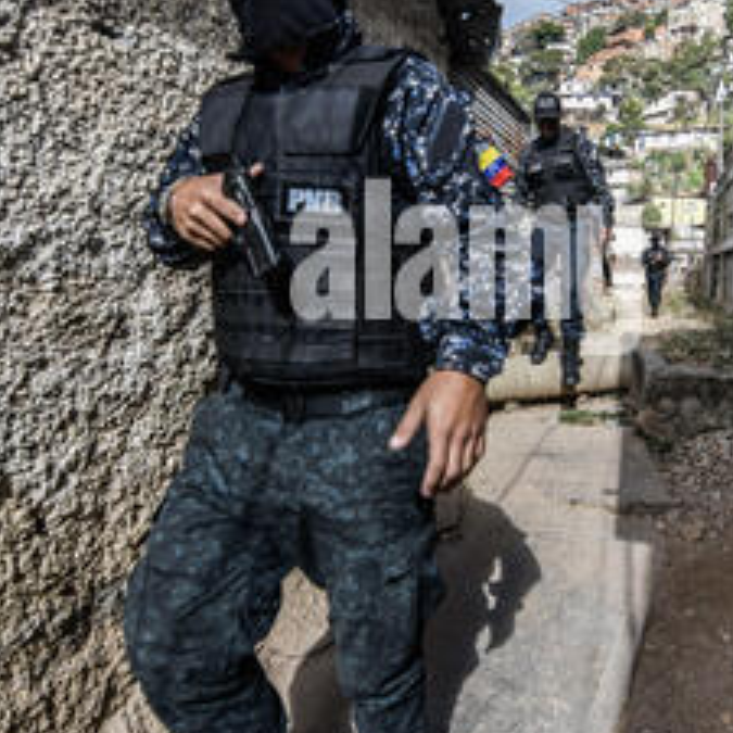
[request] Distance of the camouflage pants at <249, 558> from the lens? Use inches. Tell me briefly.
[reply] 46.6in or so.
[request] Ranking the spot at pixel <138, 487> and the spot at pixel <311, 340> by distance from the camera, which comes out farther? Tell me briefly.
[reply] The spot at pixel <138, 487>, I'd say.
[request] Depth of the tactical vest at <294, 184> from the viewer? Use inches. Tell me briefly.
[reply] 46.7in, roughly.
[request] What distance separates the spot at pixel <333, 197> from the camera? Use inches. Answer in a sentence.
[reply] It's roughly 46.7in from the lens.
[request] Could you check if the spot at pixel <408, 285> is closer to the camera than 22in? True or false?
[reply] false
[request] Find the real distance, not the image one, between the camouflage pants at <249, 558> and the spot at pixel <311, 340>. Use inches. Answer in a sentence.
[reply] That's roughly 14.7in.
